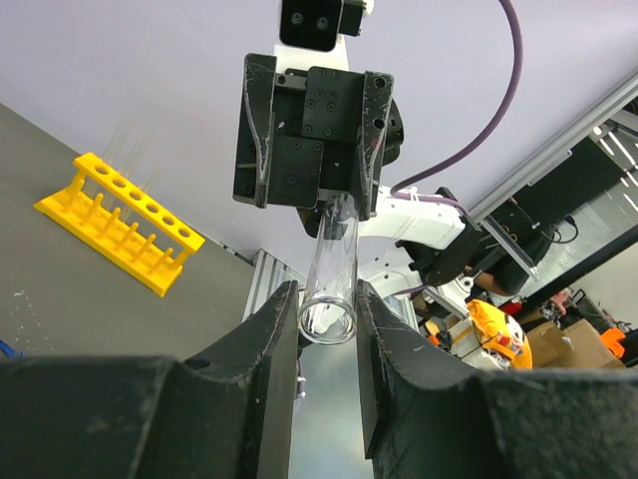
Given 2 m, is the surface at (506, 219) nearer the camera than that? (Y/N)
Y
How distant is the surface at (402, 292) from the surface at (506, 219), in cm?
I'd say 60.1 cm.
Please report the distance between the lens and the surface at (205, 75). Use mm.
The depth is 712 mm.
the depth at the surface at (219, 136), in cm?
It's roughly 78.1 cm from the lens.
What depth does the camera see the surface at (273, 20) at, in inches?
About 26.1 in from the camera.
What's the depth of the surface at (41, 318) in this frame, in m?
Estimated at 0.496 m.
